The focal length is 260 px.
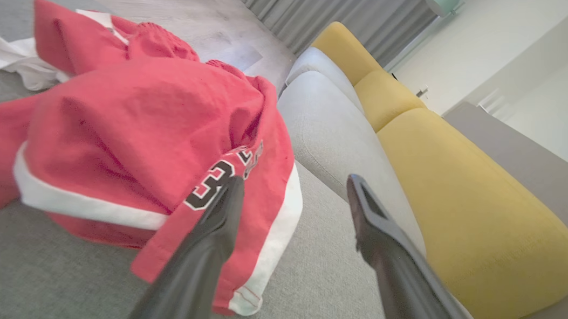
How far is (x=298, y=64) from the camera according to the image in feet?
6.750

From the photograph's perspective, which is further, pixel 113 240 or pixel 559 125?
pixel 559 125

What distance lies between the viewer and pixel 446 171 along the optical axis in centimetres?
101.0

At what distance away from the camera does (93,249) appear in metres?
0.150

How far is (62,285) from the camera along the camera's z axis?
131 millimetres

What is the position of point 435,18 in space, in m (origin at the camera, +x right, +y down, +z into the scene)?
(1.877, -1.759, 3.168)

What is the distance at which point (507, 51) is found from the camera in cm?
168.2

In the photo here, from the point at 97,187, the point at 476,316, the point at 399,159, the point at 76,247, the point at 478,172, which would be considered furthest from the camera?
the point at 399,159

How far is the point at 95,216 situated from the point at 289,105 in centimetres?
90.3

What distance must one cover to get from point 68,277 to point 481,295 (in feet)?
3.134

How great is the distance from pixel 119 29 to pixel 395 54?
3.784 metres

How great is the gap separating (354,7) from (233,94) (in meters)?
3.635

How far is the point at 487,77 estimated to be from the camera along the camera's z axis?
65.75 inches

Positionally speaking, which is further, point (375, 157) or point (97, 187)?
point (375, 157)

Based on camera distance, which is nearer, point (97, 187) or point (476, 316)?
point (97, 187)

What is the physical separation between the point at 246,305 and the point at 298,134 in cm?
54.5

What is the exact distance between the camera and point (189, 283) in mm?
63

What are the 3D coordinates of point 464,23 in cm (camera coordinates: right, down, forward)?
(176.8, -133.8, 246.9)

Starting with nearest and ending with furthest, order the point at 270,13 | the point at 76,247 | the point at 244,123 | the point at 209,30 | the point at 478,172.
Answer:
the point at 76,247, the point at 244,123, the point at 478,172, the point at 209,30, the point at 270,13

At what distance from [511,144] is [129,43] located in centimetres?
161.4

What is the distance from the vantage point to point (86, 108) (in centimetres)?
11.1

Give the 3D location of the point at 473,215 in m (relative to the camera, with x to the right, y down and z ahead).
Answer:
(0.596, 0.178, 0.794)

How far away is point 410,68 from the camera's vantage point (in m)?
2.783
